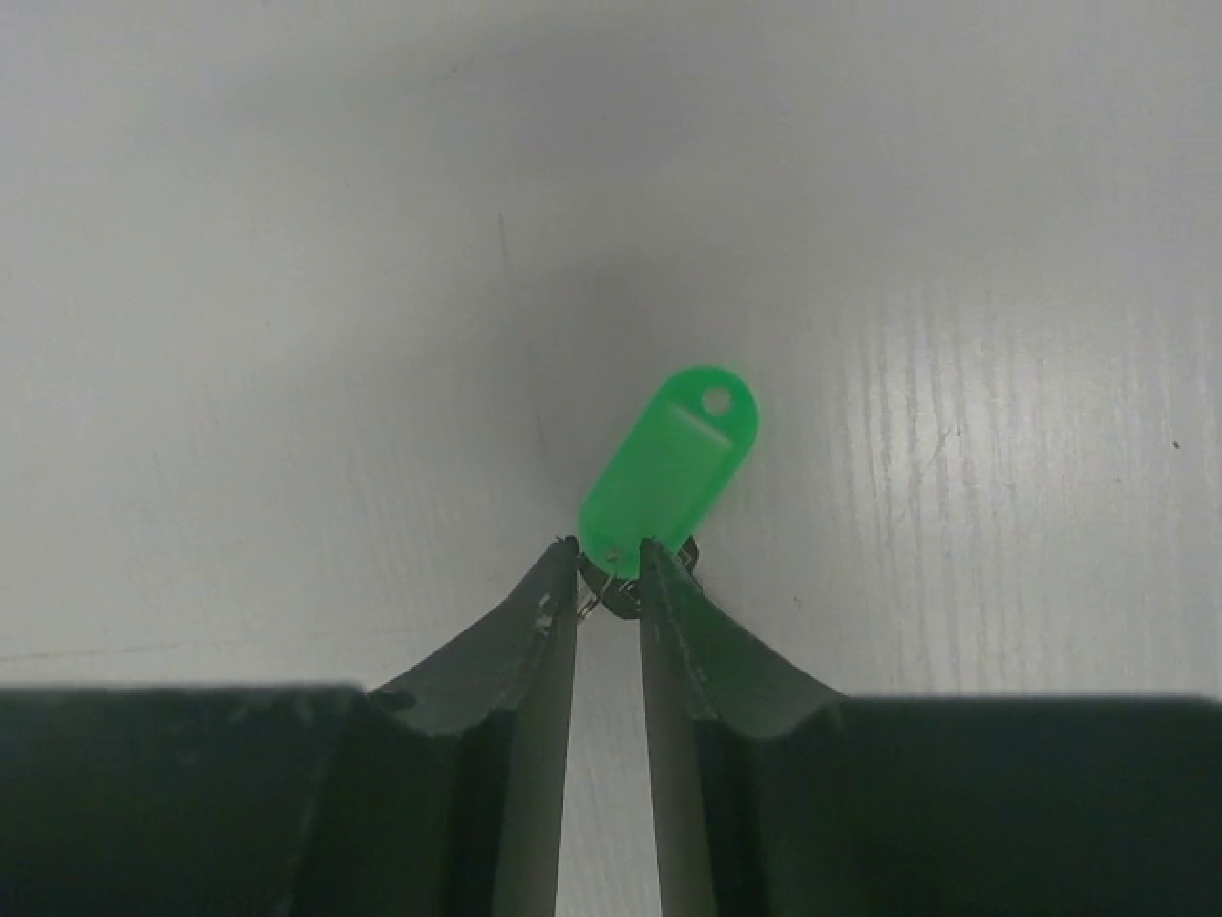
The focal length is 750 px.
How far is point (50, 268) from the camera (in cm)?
17.7
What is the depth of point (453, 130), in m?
0.151
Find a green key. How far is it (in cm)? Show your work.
Pixel: (694, 434)
Opposite edges: (603, 570), (734, 375)
Size in pixels = sqrt((734 - 603)**2 + (570 - 375)**2) = 235 px
Actual size ~ 5.0 cm
Distance = focal length * actual size / size in pixels = 750 * 5.0 / 235 = 16.0 cm
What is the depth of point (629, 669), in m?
0.168
